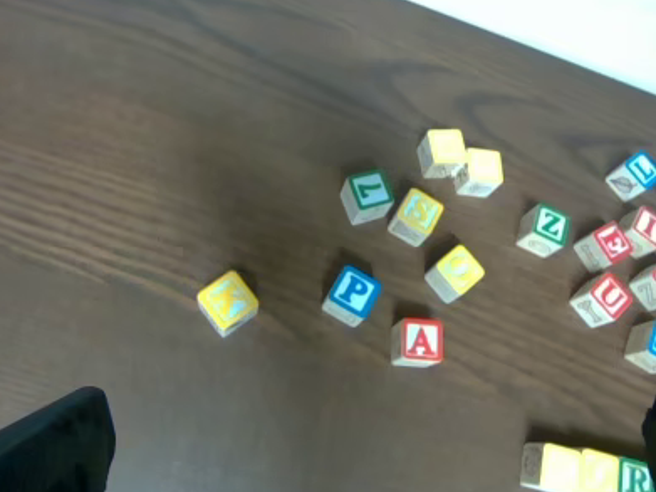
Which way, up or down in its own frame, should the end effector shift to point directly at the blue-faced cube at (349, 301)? down
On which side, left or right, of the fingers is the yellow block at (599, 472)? right
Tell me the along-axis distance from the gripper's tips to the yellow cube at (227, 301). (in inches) 9.2 inches
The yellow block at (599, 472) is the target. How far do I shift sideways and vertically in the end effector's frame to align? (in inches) 6.3 inches right; 9.9 inches down
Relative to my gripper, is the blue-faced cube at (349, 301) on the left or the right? left
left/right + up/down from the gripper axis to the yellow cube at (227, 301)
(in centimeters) 9.8 centimeters left; 13.2 centimeters down
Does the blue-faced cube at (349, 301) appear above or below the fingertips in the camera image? above
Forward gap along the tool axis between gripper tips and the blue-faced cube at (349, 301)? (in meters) 0.250 meters
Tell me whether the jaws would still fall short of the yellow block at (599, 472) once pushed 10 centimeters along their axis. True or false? true
